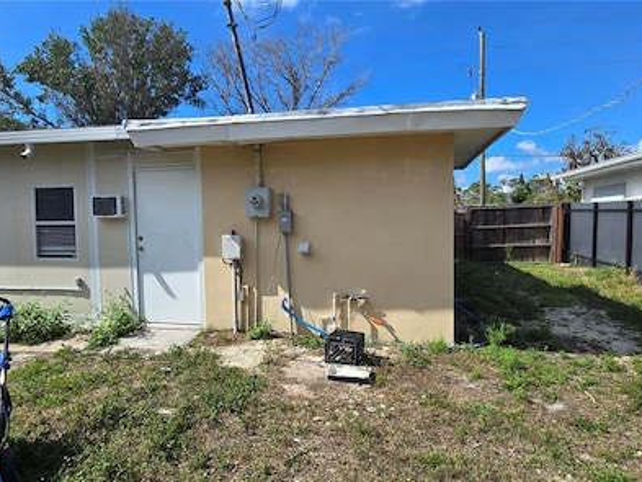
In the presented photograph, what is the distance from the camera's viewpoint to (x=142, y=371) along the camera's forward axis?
3.67 meters

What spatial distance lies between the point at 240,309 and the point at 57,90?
15.6 metres

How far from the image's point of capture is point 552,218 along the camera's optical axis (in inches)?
428

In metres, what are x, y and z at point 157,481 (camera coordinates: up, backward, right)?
(-1.24, -2.21, -0.84)

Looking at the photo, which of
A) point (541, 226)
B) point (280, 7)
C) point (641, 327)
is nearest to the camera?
point (641, 327)

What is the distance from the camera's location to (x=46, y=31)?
15397 mm

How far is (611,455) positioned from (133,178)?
4.94m

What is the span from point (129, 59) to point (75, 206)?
41.9 feet

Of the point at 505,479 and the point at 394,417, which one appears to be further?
the point at 394,417

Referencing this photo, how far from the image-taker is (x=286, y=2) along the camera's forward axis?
7386 millimetres

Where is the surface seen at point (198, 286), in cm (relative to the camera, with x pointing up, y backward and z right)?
(-52, -491, -141)

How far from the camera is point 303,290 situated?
4.53 meters

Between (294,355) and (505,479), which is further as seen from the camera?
(294,355)

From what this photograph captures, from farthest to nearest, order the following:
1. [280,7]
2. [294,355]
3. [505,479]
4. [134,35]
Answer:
[134,35]
[280,7]
[294,355]
[505,479]

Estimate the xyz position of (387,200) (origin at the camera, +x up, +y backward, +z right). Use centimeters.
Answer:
(41, -426, 67)

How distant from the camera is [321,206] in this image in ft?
14.5

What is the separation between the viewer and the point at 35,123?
16.4 m

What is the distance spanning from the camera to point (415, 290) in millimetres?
4288

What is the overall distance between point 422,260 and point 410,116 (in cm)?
139

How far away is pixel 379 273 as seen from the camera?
434cm

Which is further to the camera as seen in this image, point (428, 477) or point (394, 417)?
point (394, 417)

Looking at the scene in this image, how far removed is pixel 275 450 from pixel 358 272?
220cm

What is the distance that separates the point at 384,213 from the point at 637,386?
2.49 m
